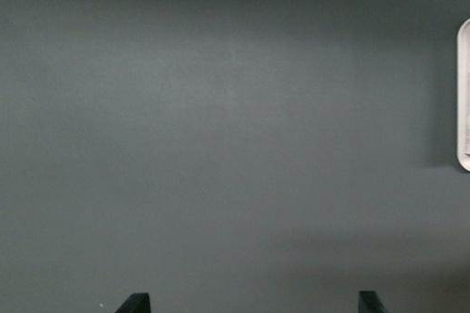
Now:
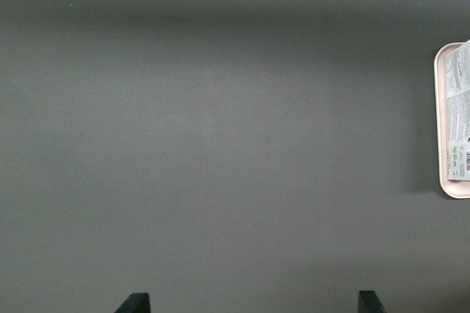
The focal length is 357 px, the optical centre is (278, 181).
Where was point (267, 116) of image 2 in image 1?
[289, 88]
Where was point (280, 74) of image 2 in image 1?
[303, 46]
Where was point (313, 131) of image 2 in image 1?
[334, 105]
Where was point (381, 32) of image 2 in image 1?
[405, 4]
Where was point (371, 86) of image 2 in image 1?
[393, 60]
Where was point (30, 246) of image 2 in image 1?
[59, 214]
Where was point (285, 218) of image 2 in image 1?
[306, 190]
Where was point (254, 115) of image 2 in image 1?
[276, 87]
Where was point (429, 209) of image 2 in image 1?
[445, 183]
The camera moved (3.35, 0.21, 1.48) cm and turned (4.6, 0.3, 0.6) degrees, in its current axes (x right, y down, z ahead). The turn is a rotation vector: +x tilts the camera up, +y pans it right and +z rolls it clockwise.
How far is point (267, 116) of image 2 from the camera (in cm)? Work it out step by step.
In image 1: (289, 88)
Lens distortion: small
With the camera's turn undone = (289, 88) rotated by (-4.6, -0.3, -0.6) degrees = (286, 118)
Disparity in x = 286 - 267 = 19 px
Pixels from centre = 286 - 278 = 8 px
Depth = (focal length * move right - pixels from centre * move ahead) / disparity = (357 * 3.35 - 8 * 1.48) / 19 = (1195.95 - 11.84) / 19 = 1184.11 / 19 = 62.3 cm
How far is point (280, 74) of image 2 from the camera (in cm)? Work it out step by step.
In image 1: (303, 46)
Lens distortion: small
With the camera's turn undone = (303, 46) rotated by (-4.6, -0.3, -0.6) degrees = (299, 78)
Disparity in x = 299 - 280 = 19 px
Pixels from centre = 299 - 278 = 21 px
Depth = (focal length * move right - pixels from centre * move ahead) / disparity = (357 * 3.35 - 21 * 1.48) / 19 = (1195.95 - 31.08) / 19 = 1164.87 / 19 = 61.3 cm
